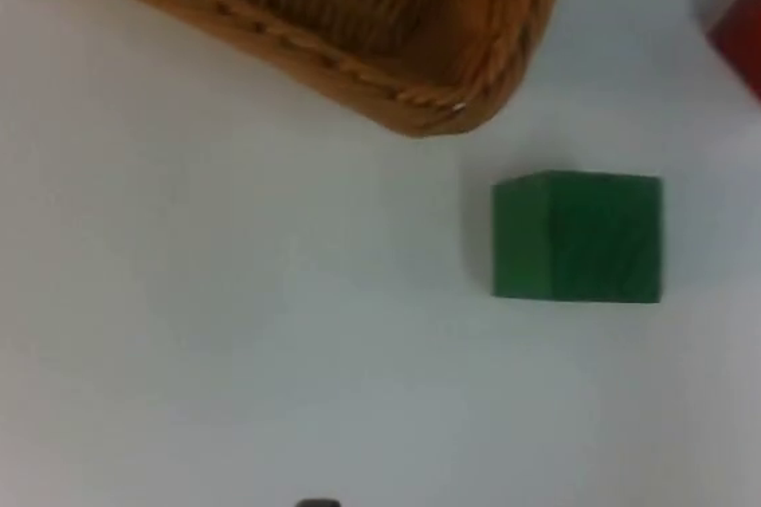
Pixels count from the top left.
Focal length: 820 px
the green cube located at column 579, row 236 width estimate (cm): 7
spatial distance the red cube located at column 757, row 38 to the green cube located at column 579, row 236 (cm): 13
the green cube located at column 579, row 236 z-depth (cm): 31
